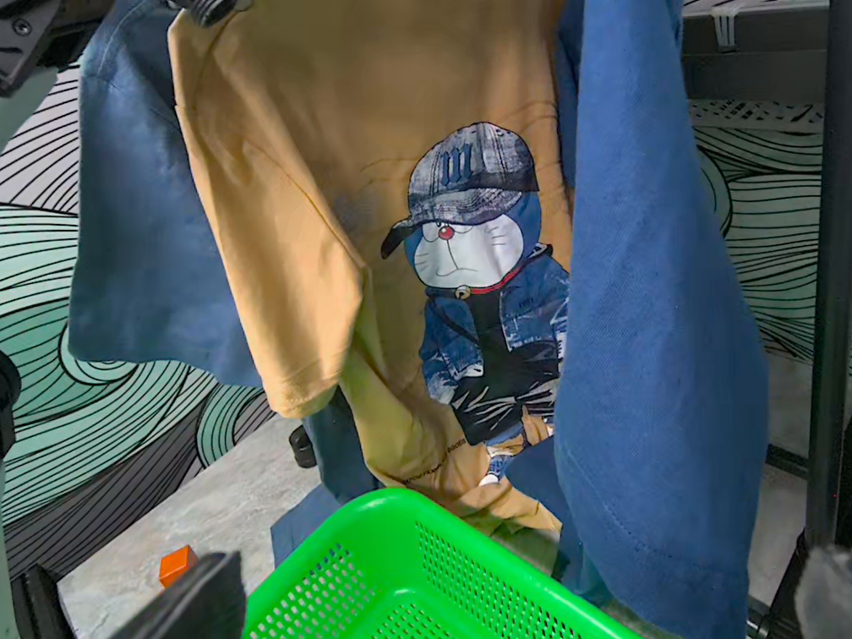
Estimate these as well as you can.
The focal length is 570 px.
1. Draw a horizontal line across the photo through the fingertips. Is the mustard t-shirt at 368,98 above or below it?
In the photo, the mustard t-shirt at 368,98 is above the fingertips.
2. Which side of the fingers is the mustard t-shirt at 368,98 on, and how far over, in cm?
Just about 11.1 cm to the left.
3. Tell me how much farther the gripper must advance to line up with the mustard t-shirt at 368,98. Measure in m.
About 0.372 m along the axis.
